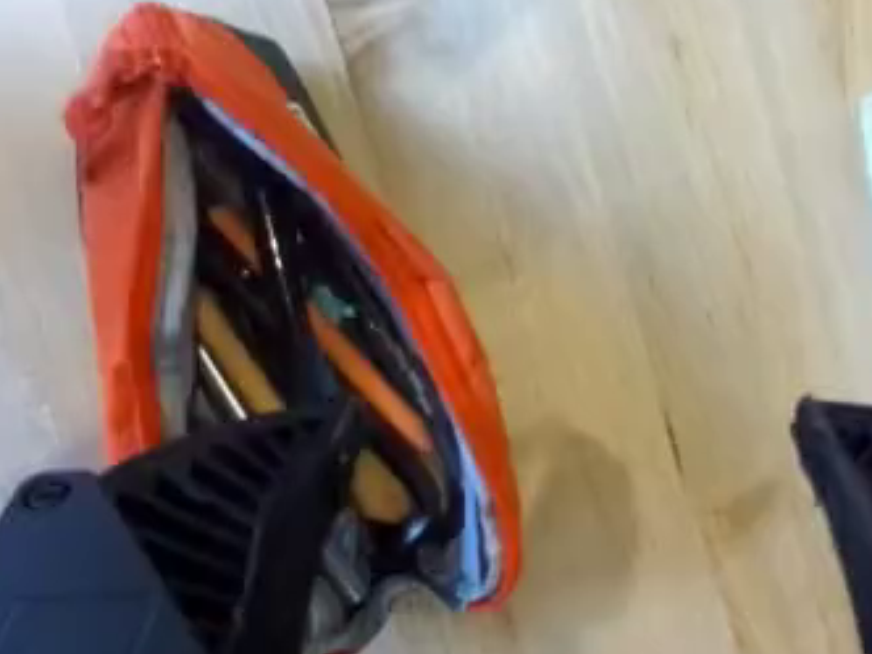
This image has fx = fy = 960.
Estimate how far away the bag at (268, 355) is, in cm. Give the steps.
Real span ≈ 20.5 cm
Opposite edges: (78, 95), (452, 606)
Span in pixels = √((452 - 78)² + (606 - 95)²) = 633 px
Depth = focal length · real span / span in pixels = 960 · 20.5 / 633 = 31.1 cm
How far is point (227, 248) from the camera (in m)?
0.326
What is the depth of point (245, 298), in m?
0.332
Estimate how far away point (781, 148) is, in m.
0.456
